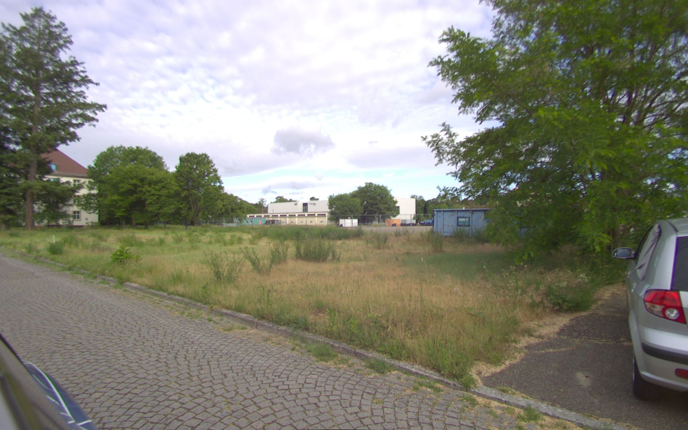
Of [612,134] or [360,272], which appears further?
[360,272]

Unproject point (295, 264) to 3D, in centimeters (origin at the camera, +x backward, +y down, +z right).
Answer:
(-1169, 160, -141)

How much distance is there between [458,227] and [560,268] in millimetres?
11006

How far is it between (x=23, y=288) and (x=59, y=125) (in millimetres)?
50845

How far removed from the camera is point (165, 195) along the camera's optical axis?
54.5m

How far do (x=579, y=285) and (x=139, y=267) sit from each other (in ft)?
35.3

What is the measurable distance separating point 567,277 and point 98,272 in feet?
38.7

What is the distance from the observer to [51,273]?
11.4m

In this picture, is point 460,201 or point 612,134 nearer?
point 612,134

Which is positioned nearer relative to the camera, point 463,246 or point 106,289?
point 106,289

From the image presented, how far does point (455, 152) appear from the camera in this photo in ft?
31.1

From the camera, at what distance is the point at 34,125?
4780cm

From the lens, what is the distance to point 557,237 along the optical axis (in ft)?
25.5

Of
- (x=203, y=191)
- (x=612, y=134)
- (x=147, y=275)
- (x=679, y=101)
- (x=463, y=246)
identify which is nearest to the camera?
(x=612, y=134)

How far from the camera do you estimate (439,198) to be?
8.44 m

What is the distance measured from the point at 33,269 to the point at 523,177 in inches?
616

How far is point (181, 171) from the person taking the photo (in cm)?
5112

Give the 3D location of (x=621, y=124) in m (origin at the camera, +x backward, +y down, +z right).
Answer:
(-6.13, -1.50, 4.85)

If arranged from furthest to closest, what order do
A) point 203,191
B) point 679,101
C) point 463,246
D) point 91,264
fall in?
point 203,191 > point 463,246 > point 91,264 > point 679,101

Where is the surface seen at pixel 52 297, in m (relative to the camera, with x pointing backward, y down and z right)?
(-7.47, 1.70, -5.97)

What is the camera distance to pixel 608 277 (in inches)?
260

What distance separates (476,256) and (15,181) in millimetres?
59195

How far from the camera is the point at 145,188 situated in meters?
61.1
